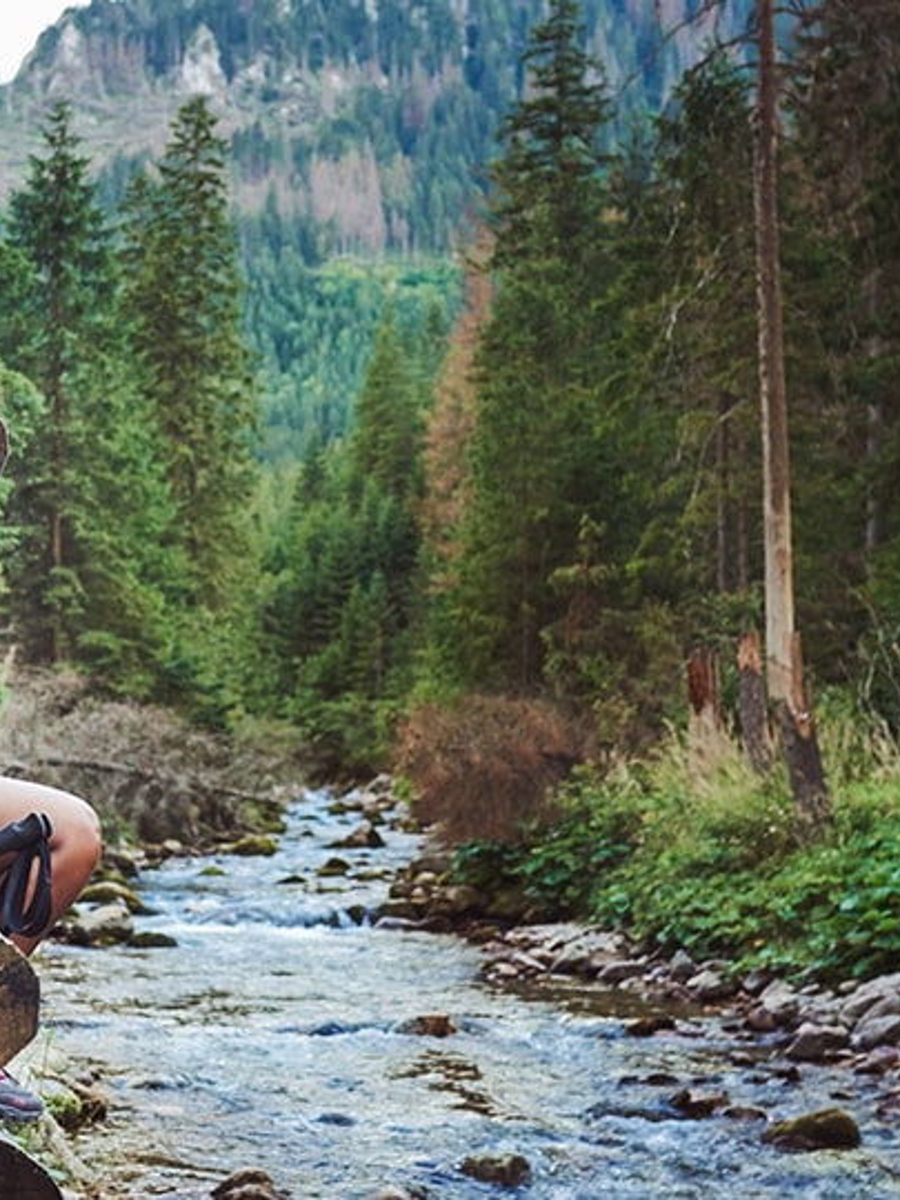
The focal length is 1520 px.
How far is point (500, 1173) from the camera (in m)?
6.113
